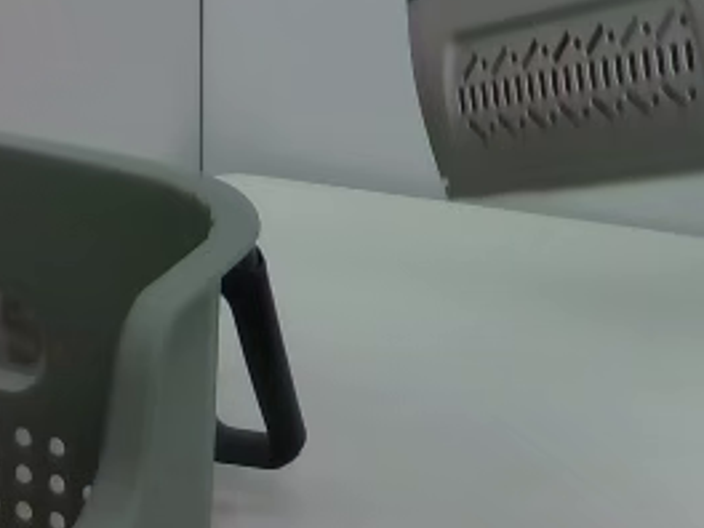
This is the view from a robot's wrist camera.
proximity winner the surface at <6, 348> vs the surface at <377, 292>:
The surface at <6, 348>
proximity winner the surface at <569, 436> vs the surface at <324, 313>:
The surface at <569, 436>
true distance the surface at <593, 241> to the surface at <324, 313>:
179 mm
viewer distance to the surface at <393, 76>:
928 mm
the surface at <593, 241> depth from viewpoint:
874 mm
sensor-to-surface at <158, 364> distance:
296 mm
